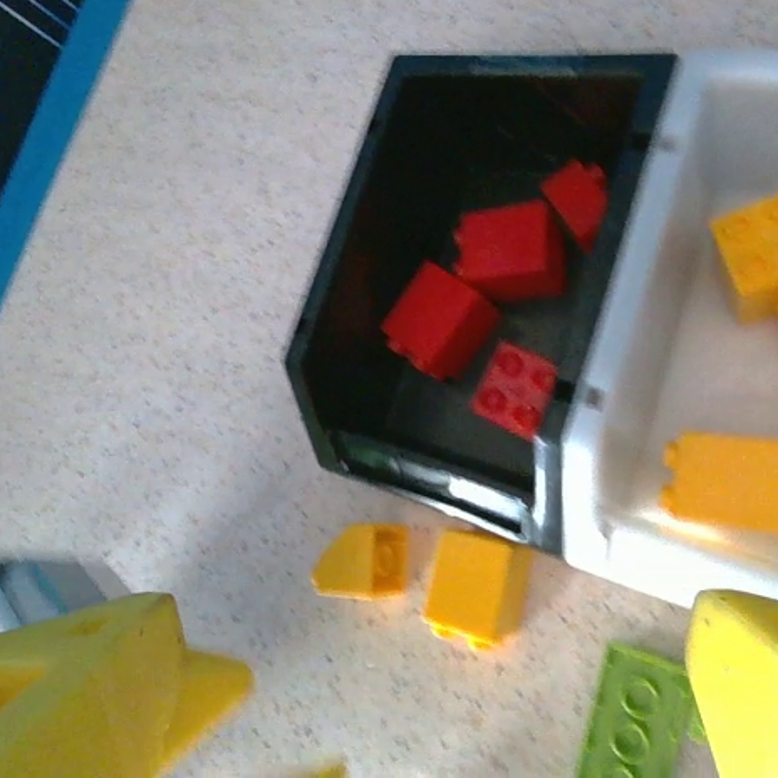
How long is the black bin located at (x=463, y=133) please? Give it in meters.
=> 0.180
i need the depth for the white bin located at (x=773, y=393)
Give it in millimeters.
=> 254
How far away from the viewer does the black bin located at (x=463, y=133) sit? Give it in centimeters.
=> 30.5
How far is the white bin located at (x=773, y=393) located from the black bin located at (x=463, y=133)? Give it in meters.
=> 0.176
